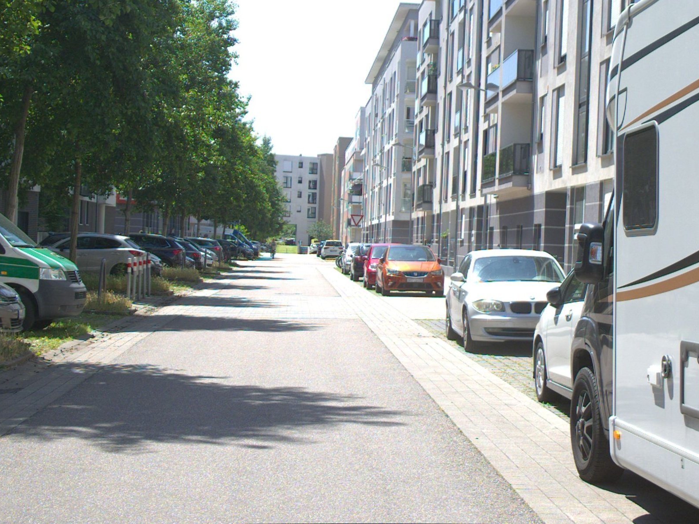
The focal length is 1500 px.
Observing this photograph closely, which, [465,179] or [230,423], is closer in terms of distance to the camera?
[230,423]

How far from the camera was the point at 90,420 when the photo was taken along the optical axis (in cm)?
1230

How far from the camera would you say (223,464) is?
10.00 meters

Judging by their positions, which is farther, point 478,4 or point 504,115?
point 478,4

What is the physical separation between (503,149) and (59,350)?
37323 mm

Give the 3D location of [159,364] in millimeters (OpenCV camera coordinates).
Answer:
(-2235, 1204, 17650)

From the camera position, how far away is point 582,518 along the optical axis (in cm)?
832

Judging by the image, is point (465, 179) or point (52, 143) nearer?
point (52, 143)

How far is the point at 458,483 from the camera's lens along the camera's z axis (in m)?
9.28

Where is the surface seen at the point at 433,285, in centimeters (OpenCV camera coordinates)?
(232, 65, 4134)

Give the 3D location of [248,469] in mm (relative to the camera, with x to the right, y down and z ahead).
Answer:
(-659, 1348, 9798)

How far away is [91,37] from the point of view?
2942 centimetres

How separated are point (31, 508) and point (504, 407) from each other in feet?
21.1

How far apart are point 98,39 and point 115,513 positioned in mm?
21207

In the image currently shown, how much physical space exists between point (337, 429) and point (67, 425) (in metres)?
2.15

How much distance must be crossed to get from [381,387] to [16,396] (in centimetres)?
367

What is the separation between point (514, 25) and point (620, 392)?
4405 centimetres

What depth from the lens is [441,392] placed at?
14992 mm

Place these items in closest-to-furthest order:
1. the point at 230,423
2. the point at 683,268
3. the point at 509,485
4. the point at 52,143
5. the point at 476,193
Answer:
the point at 683,268 < the point at 509,485 < the point at 230,423 < the point at 52,143 < the point at 476,193

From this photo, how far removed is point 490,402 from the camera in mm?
14276

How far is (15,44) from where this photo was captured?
19269 mm

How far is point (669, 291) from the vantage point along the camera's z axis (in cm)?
717

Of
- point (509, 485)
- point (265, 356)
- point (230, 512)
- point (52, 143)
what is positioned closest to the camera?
point (230, 512)
